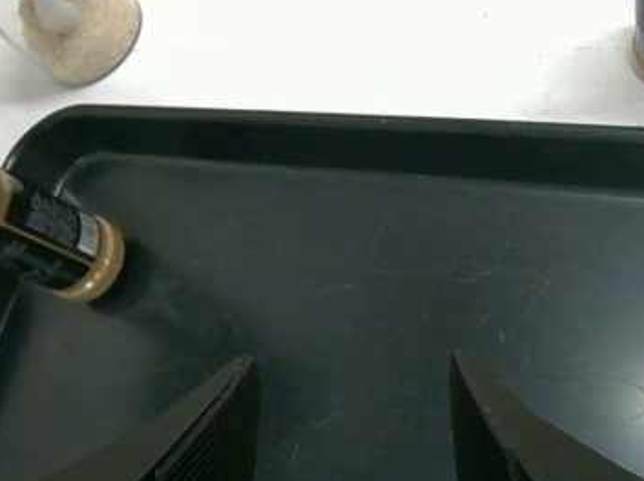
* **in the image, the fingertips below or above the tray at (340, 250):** below
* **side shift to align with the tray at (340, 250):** 1.0cm to the left
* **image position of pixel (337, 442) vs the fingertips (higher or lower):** lower
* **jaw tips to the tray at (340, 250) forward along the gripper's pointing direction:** 12.1cm
